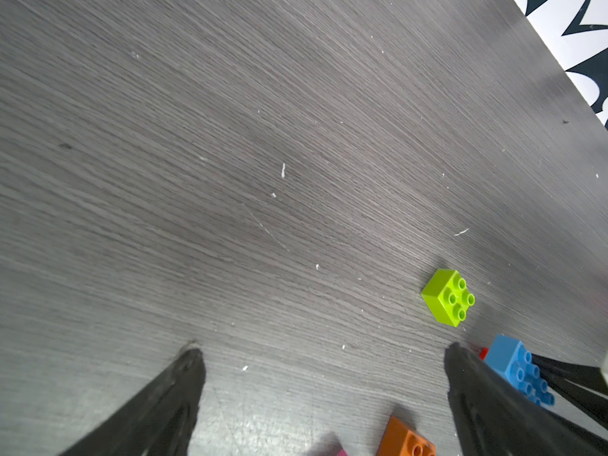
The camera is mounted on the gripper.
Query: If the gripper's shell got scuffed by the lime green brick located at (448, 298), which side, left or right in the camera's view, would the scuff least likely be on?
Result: left
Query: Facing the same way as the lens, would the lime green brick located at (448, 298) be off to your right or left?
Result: right
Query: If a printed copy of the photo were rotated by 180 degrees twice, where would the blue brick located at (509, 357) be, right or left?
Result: right
